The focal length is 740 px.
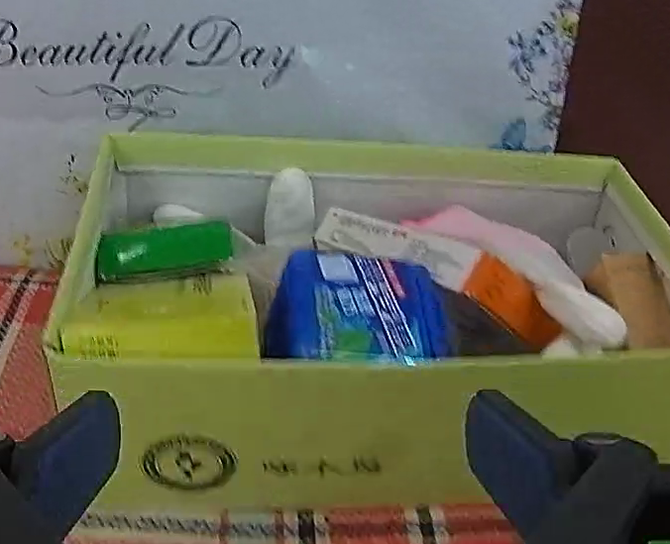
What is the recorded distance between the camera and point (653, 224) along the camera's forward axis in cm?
34.8

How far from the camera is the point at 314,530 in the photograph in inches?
11.16

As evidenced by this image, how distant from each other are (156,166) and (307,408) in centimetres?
16.7

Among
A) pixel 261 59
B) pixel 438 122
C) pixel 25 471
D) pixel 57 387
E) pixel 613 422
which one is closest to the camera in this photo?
pixel 25 471

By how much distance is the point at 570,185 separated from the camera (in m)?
0.392

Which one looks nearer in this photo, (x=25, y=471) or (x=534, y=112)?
(x=25, y=471)

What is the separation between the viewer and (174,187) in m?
0.364

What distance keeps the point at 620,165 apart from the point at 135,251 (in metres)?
0.261

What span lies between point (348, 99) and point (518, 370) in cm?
18.8

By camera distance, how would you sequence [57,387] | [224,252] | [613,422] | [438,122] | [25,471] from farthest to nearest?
[438,122] > [224,252] > [613,422] > [57,387] > [25,471]

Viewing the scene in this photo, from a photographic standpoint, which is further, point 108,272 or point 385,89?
point 385,89

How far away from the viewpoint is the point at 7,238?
40.3cm

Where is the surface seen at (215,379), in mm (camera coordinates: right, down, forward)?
(-38, 35, 235)

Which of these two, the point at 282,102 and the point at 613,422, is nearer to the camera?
the point at 613,422

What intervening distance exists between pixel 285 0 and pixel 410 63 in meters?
0.074

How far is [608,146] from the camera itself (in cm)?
41.6

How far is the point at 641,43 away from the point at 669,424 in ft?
0.718

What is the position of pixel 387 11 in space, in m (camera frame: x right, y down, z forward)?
(0.027, -0.131, 0.356)

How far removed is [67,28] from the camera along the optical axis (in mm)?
339

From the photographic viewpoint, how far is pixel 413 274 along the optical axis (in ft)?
0.909

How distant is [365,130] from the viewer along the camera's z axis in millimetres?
390

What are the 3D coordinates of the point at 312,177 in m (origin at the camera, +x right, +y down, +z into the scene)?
(-0.011, -0.048, 0.372)

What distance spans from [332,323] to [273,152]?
5.47 inches
